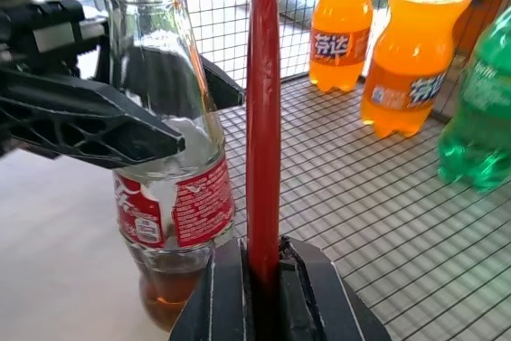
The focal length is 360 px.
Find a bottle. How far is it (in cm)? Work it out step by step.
Position in the image: (413, 49)
Endpoints: (373, 53), (444, 75)
Size in pixels = sqrt((444 - 373)^2 + (75 - 53)^2) = 74 px
Physical size: about 6.1 cm
Depth = focal length * physical size / size in pixels = 360 * 6.1 / 74 = 29.7 cm
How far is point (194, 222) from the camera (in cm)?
15.4
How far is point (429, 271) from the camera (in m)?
0.230
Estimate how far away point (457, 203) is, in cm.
27.5
